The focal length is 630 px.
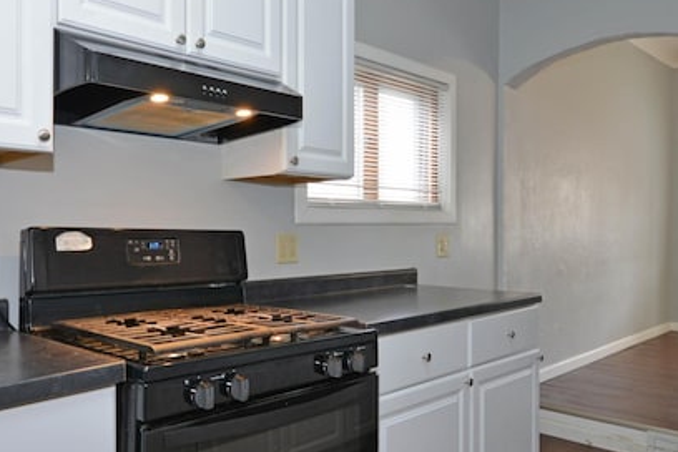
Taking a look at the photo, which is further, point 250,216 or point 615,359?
point 615,359

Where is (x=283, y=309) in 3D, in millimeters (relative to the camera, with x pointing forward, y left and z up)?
(2008, 181, -270)

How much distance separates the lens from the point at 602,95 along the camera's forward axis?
5254mm

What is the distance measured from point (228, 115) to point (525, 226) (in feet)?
8.82

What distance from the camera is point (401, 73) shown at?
3039mm

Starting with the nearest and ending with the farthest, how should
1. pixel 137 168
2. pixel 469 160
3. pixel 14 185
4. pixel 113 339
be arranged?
pixel 113 339 < pixel 14 185 < pixel 137 168 < pixel 469 160

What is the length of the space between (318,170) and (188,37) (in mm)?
651

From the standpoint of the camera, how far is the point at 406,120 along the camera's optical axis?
313 cm

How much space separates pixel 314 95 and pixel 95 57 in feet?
2.81

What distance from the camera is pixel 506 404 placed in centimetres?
244

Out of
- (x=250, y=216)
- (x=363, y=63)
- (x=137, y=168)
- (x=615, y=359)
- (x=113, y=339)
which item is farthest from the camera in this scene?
(x=615, y=359)

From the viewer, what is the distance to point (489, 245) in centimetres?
370

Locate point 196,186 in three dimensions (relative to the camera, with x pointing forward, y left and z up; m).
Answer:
(2.14, 0.49, 0.14)

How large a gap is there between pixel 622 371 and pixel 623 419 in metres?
1.40

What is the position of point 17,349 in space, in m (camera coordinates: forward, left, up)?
(1.34, 0.71, -0.27)

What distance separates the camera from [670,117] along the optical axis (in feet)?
22.1

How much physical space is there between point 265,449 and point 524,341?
4.76ft

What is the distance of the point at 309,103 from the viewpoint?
6.82ft

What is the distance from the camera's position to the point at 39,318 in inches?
62.7

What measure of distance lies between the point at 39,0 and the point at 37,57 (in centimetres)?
13

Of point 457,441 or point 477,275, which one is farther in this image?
point 477,275

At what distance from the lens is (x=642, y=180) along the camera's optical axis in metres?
6.07
